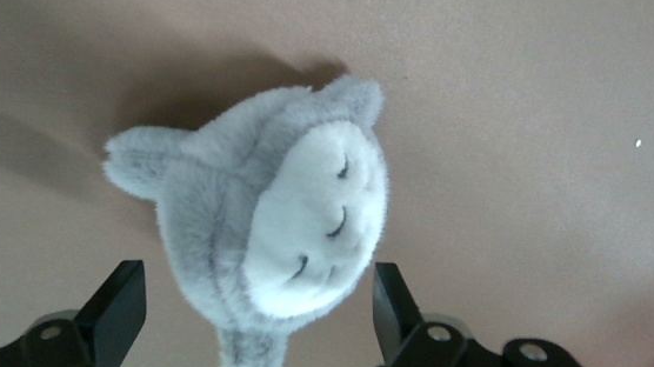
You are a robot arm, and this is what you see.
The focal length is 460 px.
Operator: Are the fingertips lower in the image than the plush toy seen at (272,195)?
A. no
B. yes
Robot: B.
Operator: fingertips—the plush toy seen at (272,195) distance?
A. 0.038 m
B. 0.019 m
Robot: A.
